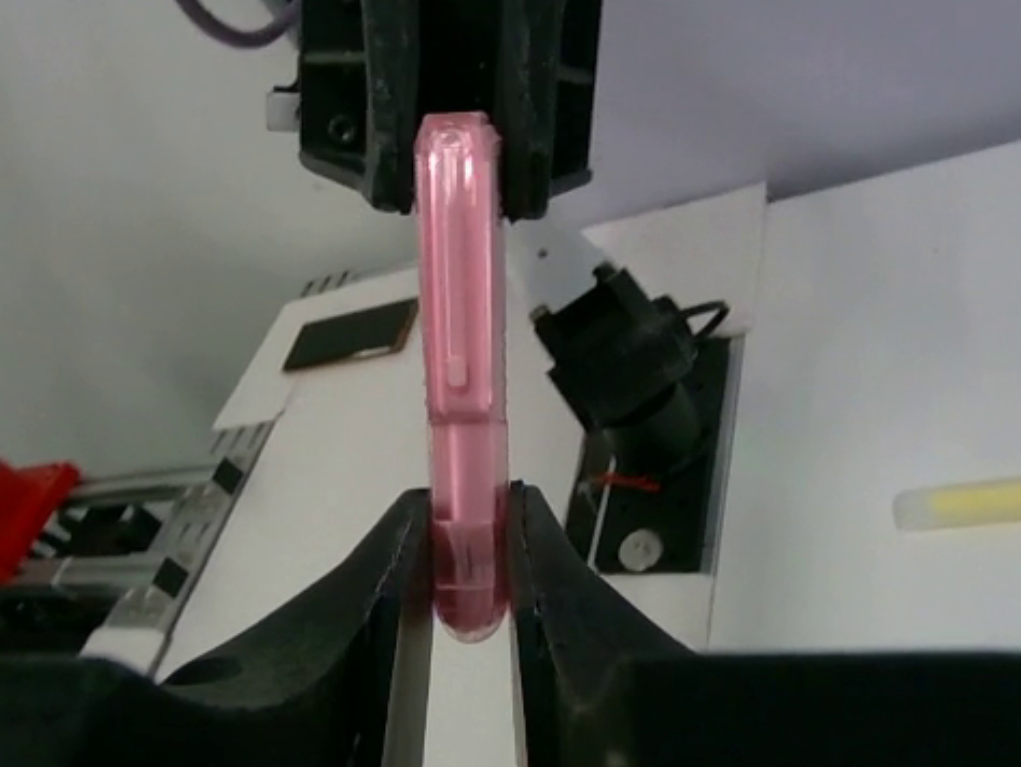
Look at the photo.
To fit around the pink pen, the fingers should spread 1.2 cm.
The longest visible dimension of the pink pen is 8.0 cm.
